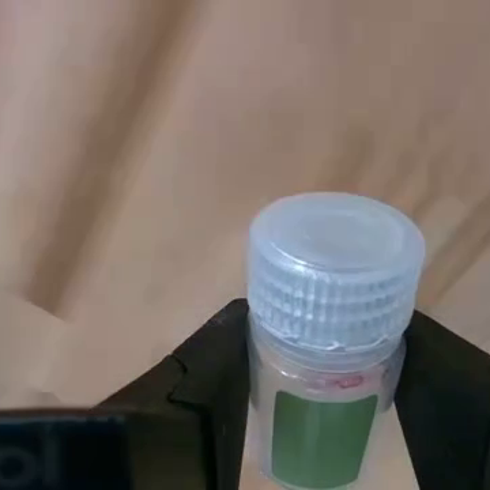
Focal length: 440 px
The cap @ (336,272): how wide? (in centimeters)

3.1 cm

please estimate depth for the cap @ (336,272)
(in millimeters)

74 mm

